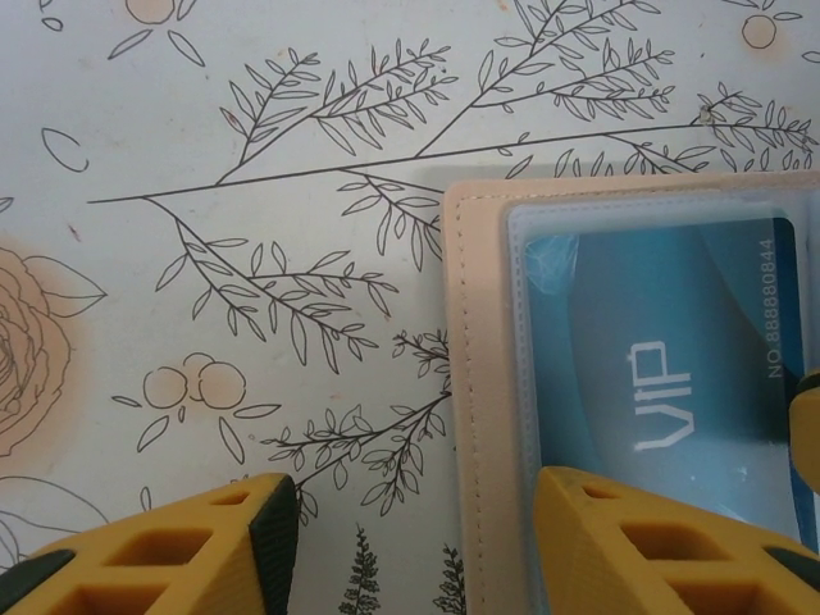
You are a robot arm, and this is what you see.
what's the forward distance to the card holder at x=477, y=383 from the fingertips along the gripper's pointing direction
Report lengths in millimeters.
about 14 millimeters

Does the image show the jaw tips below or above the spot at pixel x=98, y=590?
above

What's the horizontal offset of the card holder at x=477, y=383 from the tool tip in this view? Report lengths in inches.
right 0.5 inches

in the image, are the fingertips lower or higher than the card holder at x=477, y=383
lower

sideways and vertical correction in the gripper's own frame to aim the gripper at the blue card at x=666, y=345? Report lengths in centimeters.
right 5.0 centimeters, then up 2.3 centimeters

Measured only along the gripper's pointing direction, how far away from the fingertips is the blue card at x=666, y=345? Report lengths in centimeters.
about 1.7 centimeters

